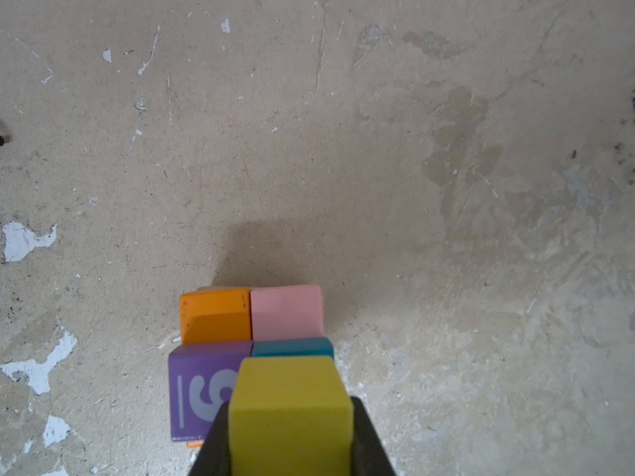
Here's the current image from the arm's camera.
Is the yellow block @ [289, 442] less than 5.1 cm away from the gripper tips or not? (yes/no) yes
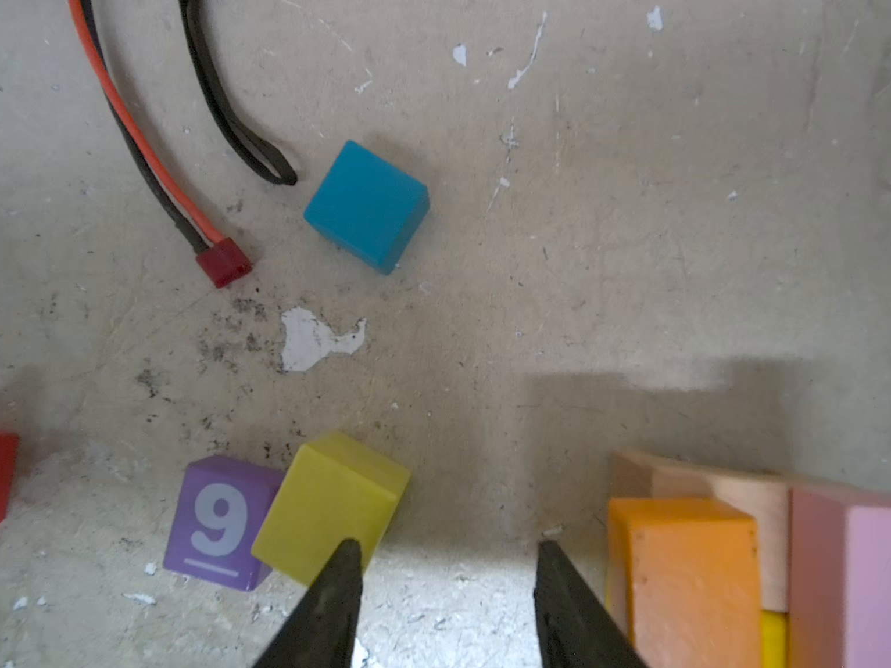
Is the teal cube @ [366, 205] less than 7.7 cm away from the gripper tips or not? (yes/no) no
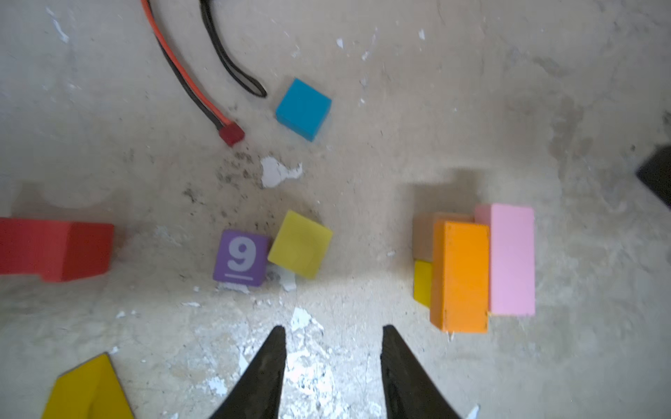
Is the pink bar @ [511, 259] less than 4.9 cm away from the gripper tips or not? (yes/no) no
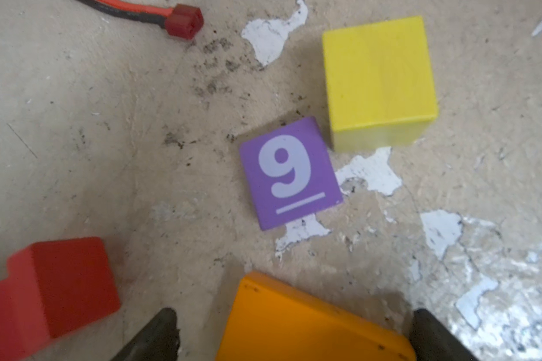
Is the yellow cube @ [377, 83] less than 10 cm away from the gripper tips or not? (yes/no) yes
